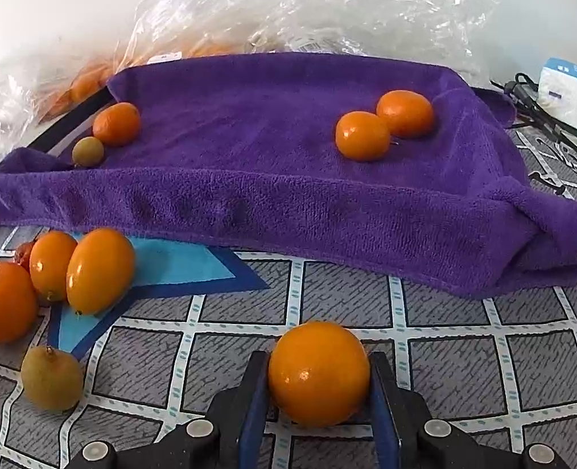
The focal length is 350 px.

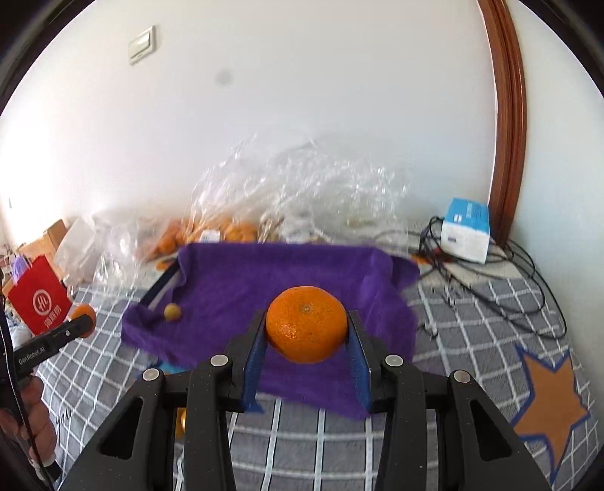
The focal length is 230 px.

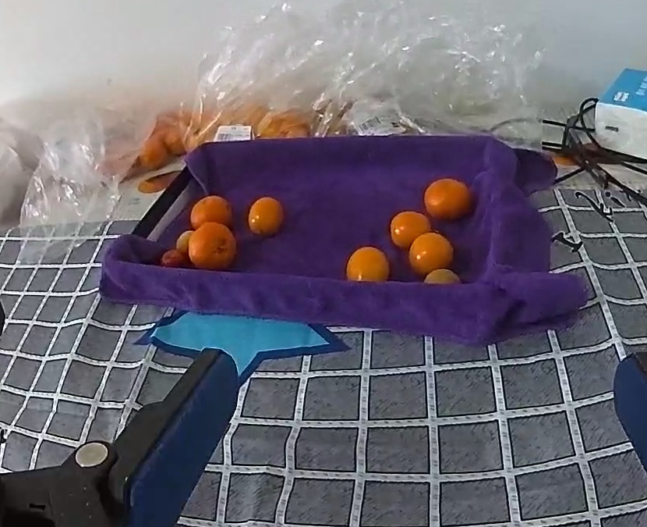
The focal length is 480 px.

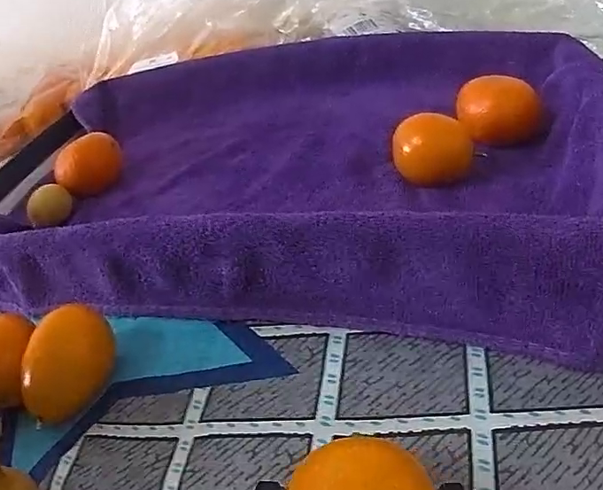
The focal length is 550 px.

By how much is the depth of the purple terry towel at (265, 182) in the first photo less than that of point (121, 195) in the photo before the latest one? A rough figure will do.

42 cm

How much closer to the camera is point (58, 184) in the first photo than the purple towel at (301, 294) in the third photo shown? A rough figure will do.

18 cm

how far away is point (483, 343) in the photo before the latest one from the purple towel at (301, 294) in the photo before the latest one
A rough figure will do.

roughly 13 cm

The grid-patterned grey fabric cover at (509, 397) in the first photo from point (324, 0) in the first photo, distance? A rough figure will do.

roughly 41 cm

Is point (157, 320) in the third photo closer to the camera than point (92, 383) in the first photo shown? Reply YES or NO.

NO

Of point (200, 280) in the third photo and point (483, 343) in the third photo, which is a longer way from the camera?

point (200, 280) in the third photo

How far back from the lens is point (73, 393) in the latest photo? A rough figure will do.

roughly 16 cm

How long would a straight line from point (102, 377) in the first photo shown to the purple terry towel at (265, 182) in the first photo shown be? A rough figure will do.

roughly 11 cm

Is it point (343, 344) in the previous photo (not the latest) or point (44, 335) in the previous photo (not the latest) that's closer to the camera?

point (343, 344) in the previous photo (not the latest)

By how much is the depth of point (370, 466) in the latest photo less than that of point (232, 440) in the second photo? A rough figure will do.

6 cm

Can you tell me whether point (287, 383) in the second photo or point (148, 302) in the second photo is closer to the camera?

point (287, 383) in the second photo

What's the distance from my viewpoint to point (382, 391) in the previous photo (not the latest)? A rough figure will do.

roughly 30 cm

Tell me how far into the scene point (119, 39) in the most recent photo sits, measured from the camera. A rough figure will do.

roughly 45 cm

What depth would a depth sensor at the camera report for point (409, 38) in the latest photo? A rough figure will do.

roughly 31 cm

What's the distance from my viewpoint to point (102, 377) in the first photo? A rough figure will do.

roughly 12 cm

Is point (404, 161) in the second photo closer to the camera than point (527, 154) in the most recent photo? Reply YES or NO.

NO

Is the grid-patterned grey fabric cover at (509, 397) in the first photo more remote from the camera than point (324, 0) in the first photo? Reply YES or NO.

NO

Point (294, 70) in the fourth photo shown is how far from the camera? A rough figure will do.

roughly 34 cm

